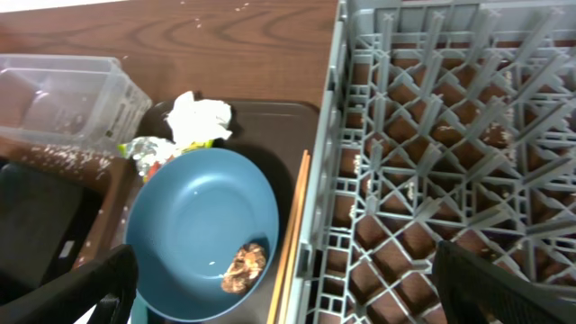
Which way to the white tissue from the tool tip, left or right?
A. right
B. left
B. left
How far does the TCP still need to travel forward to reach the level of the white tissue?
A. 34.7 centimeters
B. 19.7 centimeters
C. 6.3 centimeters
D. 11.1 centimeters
A. 34.7 centimeters
